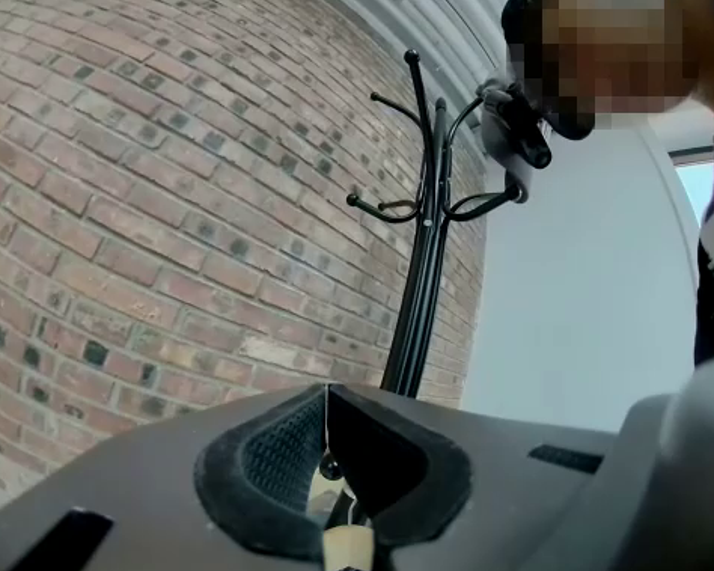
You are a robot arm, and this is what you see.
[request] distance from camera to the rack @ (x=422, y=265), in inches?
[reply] Approx. 12.6 inches.
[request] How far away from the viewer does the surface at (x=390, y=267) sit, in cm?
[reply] Approx. 70.3 centimeters.
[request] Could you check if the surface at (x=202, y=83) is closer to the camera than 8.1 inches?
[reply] No.
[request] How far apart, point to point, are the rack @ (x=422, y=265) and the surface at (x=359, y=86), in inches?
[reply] Approx. 29.6 inches.
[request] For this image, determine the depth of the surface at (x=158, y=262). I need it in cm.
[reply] Approx. 31.3 centimeters.
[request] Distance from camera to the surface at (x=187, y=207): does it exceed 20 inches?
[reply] No.
